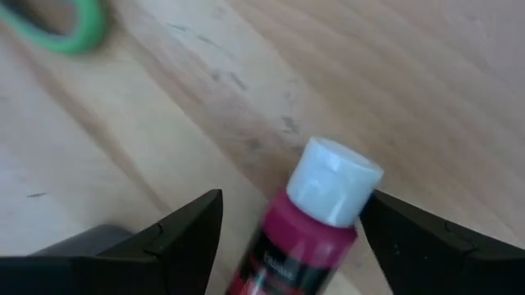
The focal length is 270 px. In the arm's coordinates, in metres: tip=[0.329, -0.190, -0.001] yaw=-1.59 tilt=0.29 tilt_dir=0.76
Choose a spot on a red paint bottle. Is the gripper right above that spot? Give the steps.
Red paint bottle: pixel (308, 225)
Going straight down, the gripper lands at: (289, 196)
Gap right in the image ≈ 0.009 m
Gap up in the image ≈ -0.003 m
Image right, in the arm's axes = (cos(yaw), sin(yaw)) = (cos(-1.59), sin(-1.59)) = (-0.019, -1.000)
Image up, in the arm's axes = (-sin(yaw), cos(yaw)) = (1.000, -0.019)
Move = gap right * image right + gap up * image up = 0.009 * (-0.019, -1.000) + (-0.003) * (1.000, -0.019) = (-0.003, -0.009) m
Target = tip + move = (0.329, -0.190) + (-0.003, -0.009) = (0.326, -0.199) m
Length of the move = sqrt((-0.003)^2 + (-0.009)^2) = 0.009 m
Lined up (within 0.02 m)? 0.009 < 0.02, so yes
